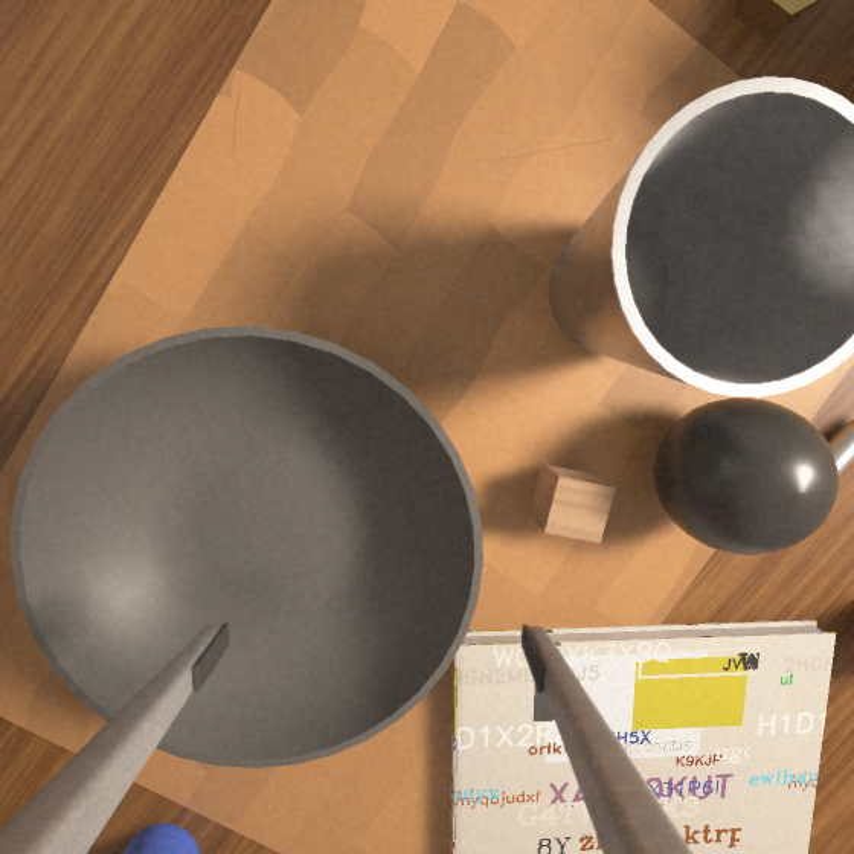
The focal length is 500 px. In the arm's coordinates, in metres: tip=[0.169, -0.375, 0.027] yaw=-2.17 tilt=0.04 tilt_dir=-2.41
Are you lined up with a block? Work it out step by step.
Block: pixel (571, 504)
Where the gripper would land: (383, 535)
Gap right in the image ≈ 0.070 m
Gap up in the image ≈ 0.018 m
Image right, in the arm's axes = (cos(yaw), sin(yaw)) = (cos(-2.17), sin(-2.17)) = (-0.564, -0.826)
Image up, in the arm's axes = (-sin(yaw), cos(yaw)) = (0.826, -0.564)
Move = gap right * image right + gap up * image up = 0.070 * (-0.564, -0.826) + 0.018 * (0.826, -0.564) = (-0.025, -0.068) m
Goal = tip + move = (0.169, -0.375) + (-0.025, -0.068) = (0.144, -0.443) m
Length of the move = sqrt((-0.025)^2 + (-0.068)^2) = 0.072 m
Lined up (within 0.02 m)? 0.072 >= 0.02, so no
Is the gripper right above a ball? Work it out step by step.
Ball: pixel (746, 476)
Where the gripper would land: (383, 535)
Gap right in the image ≈ 0.116 m
Gap up in the image ≈ 0.037 m
Image right, in the arm's axes = (cos(yaw), sin(yaw)) = (cos(-2.17), sin(-2.17)) = (-0.564, -0.826)
Image up, in the arm's axes = (-sin(yaw), cos(yaw)) = (0.826, -0.564)
Move = gap right * image right + gap up * image up = 0.116 * (-0.564, -0.826) + 0.037 * (0.826, -0.564) = (-0.035, -0.117) m
Goal = tip + move = (0.169, -0.375) + (-0.035, -0.117) = (0.134, -0.492) m
Length of the move = sqrt((-0.035)^2 + (-0.117)^2) = 0.122 m
Lined up (within 0.02 m)? 0.122 >= 0.02, so no
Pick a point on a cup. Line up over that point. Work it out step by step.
Cup: pixel (725, 244)
Where the gripper would land: (383, 535)
Gap right in the image ≈ 0.114 m
Gap up in the image ≈ 0.110 m
Image right, in the arm's axes = (cos(yaw), sin(yaw)) = (cos(-2.17), sin(-2.17)) = (-0.564, -0.826)
Image up, in the arm's axes = (-sin(yaw), cos(yaw)) = (0.826, -0.564)
Move = gap right * image right + gap up * image up = 0.114 * (-0.564, -0.826) + 0.110 * (0.826, -0.564) = (0.027, -0.156) m
Goal = tip + move = (0.169, -0.375) + (0.027, -0.156) = (0.196, -0.531) m
Length of the move = sqrt(0.027^2 + (-0.156)^2) = 0.158 m
Lined up to begin with (within 0.02 m)? 0.158 >= 0.02, so no
